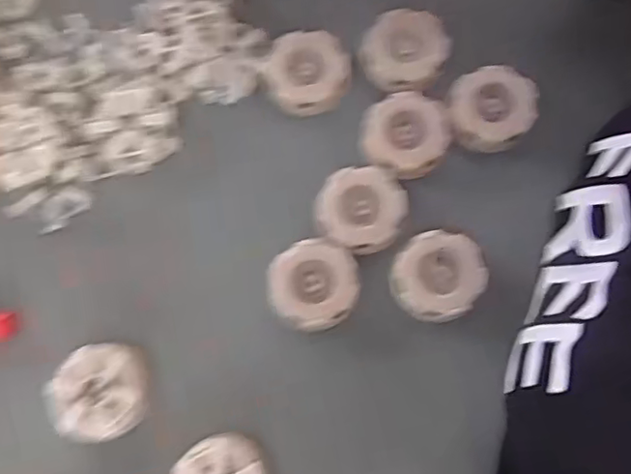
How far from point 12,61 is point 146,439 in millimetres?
311

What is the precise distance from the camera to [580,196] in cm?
35.3

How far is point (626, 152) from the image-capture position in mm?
337

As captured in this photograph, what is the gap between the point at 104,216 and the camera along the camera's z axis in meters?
0.470

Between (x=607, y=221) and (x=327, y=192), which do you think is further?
(x=327, y=192)

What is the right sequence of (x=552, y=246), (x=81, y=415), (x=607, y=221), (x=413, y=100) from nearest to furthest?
(x=607, y=221), (x=552, y=246), (x=81, y=415), (x=413, y=100)

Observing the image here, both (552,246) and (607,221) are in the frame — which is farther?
(552,246)

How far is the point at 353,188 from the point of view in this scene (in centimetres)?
45.1

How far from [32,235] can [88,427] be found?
147mm

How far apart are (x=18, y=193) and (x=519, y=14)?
1.330 ft

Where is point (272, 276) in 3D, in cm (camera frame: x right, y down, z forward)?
(-3.1, 2.8, 43.7)

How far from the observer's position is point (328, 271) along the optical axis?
1.433ft

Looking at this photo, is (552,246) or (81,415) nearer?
(552,246)

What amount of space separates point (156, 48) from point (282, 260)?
0.645 ft

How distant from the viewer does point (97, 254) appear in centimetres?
46.8

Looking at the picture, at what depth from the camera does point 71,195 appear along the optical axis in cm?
46.7

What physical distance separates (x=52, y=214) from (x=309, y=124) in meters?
0.207

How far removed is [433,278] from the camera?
43.9 centimetres

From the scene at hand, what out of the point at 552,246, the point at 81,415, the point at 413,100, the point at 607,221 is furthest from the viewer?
the point at 413,100

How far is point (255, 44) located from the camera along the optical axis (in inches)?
19.12

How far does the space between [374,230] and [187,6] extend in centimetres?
22.9

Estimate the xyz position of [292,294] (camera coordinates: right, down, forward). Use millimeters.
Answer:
(-16, 40, 434)

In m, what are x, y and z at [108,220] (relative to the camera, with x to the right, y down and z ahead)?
(-0.157, -0.013, 0.471)
